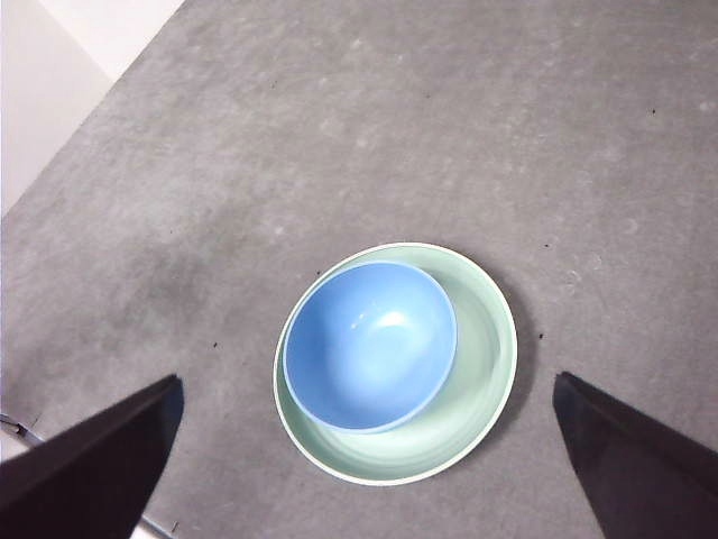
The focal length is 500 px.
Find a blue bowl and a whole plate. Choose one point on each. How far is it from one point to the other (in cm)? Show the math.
Blue bowl: pixel (370, 345), depth ~ 43.5 cm
Whole plate: pixel (412, 451), depth ~ 37.9 cm
Gap in the image plane ~ 7.7 cm
Depth gap = 43.5 - 37.9 = 5.6 cm
Straight-line distance = sqrt(gap in the image plane**2 + depth gap**2) = sqrt(7.7**2 + 5.6**2) = 9.5 cm
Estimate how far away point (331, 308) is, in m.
0.429
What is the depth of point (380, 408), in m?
0.392
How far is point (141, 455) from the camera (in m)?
0.105
